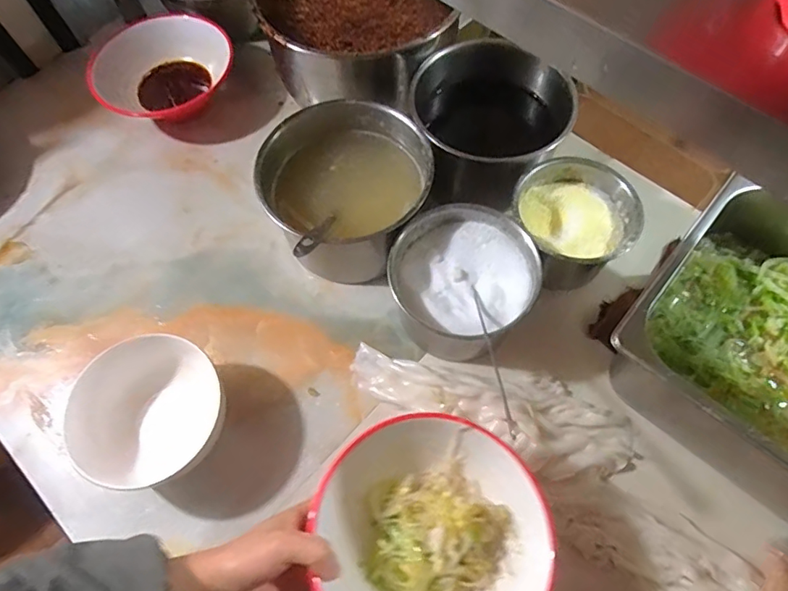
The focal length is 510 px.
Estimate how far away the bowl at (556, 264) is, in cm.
60.8
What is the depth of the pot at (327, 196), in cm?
63.0
